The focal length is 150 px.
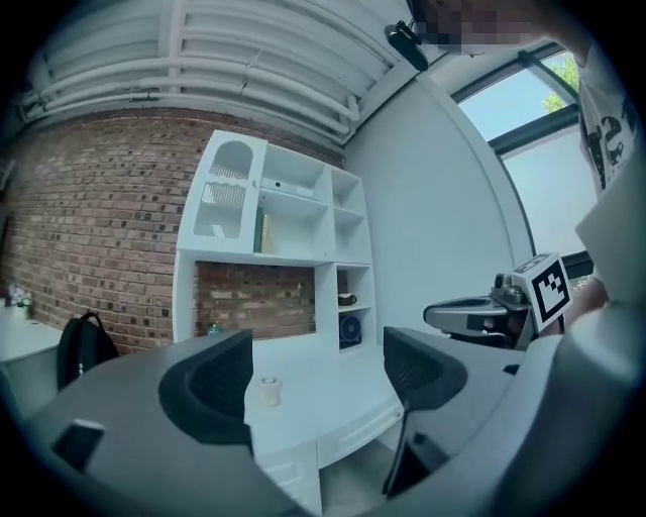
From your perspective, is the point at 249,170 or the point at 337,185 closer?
the point at 249,170

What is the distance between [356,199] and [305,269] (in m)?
0.660

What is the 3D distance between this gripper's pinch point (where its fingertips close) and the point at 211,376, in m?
0.084

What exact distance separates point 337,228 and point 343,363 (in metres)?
0.904

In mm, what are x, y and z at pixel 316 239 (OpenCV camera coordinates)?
(-39, -115, 992)

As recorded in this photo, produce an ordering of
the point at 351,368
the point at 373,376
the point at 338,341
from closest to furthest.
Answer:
the point at 373,376
the point at 351,368
the point at 338,341

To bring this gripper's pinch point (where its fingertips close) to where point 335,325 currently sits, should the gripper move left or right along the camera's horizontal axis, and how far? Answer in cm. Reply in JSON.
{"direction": "right", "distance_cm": 6.2}

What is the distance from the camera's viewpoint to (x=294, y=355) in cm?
77.0

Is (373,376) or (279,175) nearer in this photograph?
(373,376)

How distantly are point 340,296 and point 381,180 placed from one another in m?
0.981

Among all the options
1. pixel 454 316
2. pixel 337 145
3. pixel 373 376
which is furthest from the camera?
pixel 337 145

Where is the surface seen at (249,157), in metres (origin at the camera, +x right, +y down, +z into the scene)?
(-0.378, -0.525, 0.670)

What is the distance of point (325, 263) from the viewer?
0.857 m

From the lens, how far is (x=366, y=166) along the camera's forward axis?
1285mm

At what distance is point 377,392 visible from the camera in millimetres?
453

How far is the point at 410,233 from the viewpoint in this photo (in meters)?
0.914

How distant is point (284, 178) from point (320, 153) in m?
0.711

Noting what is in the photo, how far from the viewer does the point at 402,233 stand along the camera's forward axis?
0.961 metres

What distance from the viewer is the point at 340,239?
3.827ft

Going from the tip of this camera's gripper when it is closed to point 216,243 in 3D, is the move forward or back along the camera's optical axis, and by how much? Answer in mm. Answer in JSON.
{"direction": "forward", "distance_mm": 427}

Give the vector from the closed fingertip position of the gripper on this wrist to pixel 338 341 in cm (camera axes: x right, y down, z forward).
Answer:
(7.8, 39.7, 64.2)

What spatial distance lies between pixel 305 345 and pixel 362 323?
400 millimetres

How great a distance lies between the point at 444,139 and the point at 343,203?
89.2cm

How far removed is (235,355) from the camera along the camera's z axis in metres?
0.064

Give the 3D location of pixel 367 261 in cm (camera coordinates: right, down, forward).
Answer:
(30.1, 2.4, 98.7)

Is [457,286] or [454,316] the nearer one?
[454,316]

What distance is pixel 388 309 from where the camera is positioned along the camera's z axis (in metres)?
0.987
